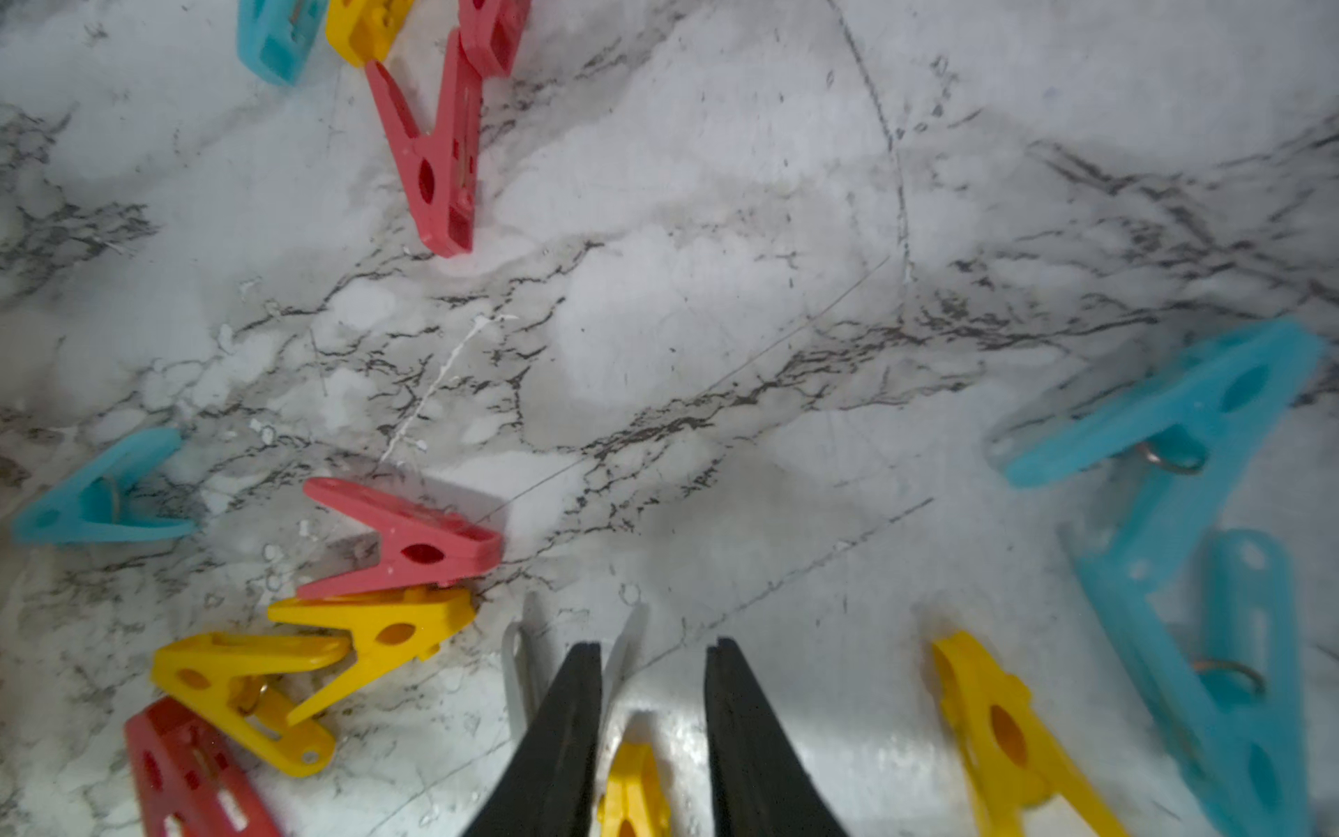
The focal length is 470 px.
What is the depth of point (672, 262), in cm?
12.2
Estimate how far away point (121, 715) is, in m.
0.146
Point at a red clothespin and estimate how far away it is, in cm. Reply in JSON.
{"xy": [434, 158], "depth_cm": 12.2}
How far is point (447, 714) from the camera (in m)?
0.126
